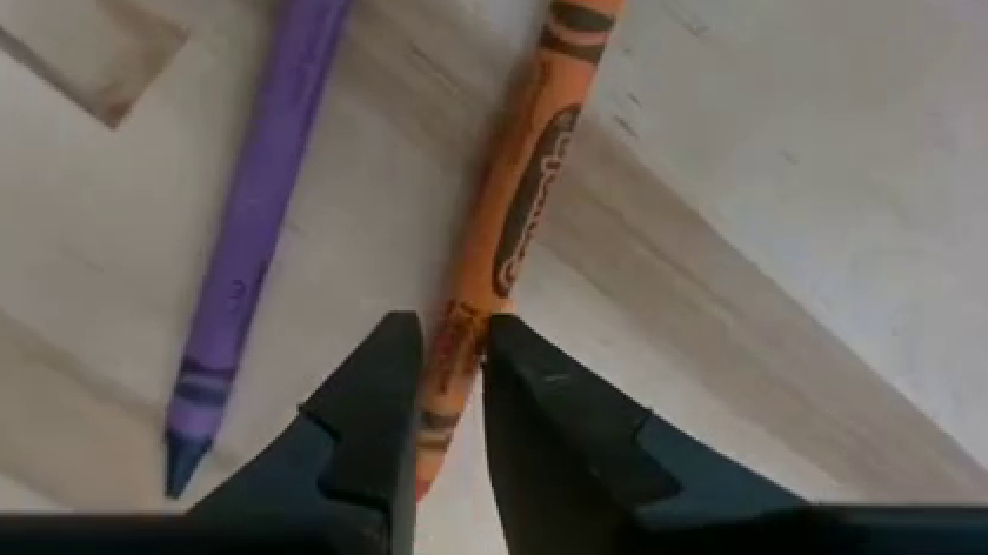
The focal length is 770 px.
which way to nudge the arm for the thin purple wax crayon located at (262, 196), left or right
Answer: Should be left.
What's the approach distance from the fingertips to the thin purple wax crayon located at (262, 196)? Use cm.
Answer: 0.6 centimeters forward.
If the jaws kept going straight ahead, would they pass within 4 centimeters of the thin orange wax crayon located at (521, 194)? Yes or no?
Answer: Yes.
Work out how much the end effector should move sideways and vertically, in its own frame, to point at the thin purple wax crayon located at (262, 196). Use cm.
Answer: Move the gripper 2.9 centimeters left and 2.3 centimeters up.
